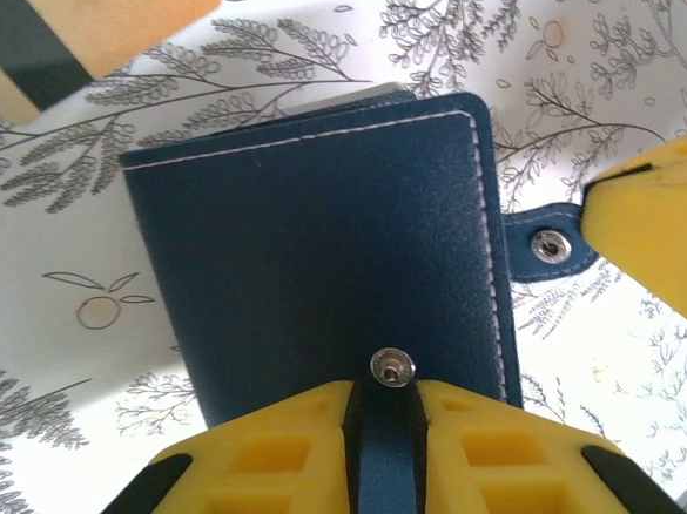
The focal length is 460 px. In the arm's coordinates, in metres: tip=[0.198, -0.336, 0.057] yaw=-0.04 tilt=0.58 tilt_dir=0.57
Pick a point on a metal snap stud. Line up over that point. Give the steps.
Metal snap stud: at (393, 365)
Where the gripper would land: (381, 396)
Error right in the image ≈ 0.002 m
Error up in the image ≈ 0.007 m
Image right, in the arm's axes = (cos(yaw), sin(yaw)) = (cos(-0.04), sin(-0.04)) = (0.999, -0.040)
Image up, in the arm's axes = (-sin(yaw), cos(yaw)) = (0.040, 0.999)
Move = error right · image right + error up · image up = 0.002 · (0.999, -0.040) + 0.007 · (0.040, 0.999) = (0.002, 0.007) m
New position = tip + move = (0.198, -0.336) + (0.002, 0.007) = (0.200, -0.329) m
Length of the move = √(0.002² + 0.007²) = 0.007 m
Lined up before the move (within 0.02 m)? 0.007 < 0.02, so yes
